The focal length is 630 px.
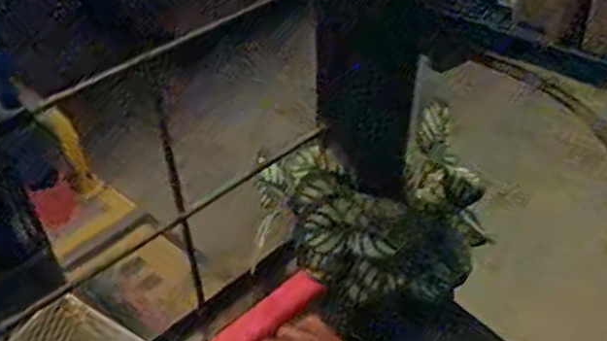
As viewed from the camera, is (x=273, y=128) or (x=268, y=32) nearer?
(x=268, y=32)

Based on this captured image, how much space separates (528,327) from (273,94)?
0.388 m

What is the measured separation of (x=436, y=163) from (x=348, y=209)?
9.9 cm

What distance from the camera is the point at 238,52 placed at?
642mm

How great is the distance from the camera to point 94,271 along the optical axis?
0.619 metres

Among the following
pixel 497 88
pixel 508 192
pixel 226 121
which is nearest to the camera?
pixel 497 88

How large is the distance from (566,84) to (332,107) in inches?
9.13

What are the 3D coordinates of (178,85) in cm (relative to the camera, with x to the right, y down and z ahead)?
(-13.7, -9.3, 68.9)

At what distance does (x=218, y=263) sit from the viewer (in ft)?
2.631

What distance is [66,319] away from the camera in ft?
1.954

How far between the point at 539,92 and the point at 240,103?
30.9 centimetres

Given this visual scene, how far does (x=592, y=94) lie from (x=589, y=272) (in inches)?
8.99

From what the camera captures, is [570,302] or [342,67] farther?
[570,302]

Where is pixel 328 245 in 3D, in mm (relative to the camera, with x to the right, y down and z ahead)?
(26, 78, 656)

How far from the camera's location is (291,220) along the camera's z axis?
658mm

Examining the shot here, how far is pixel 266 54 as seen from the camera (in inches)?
24.93

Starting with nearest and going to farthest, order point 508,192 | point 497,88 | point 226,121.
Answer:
1. point 497,88
2. point 508,192
3. point 226,121

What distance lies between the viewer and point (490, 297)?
0.708 meters

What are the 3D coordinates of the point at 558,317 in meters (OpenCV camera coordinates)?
(0.286, 0.164, 0.704)

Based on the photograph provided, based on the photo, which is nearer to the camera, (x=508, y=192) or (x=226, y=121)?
(x=508, y=192)

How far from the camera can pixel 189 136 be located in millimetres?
733

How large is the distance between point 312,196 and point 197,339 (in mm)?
204

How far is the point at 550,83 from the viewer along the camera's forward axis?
548mm
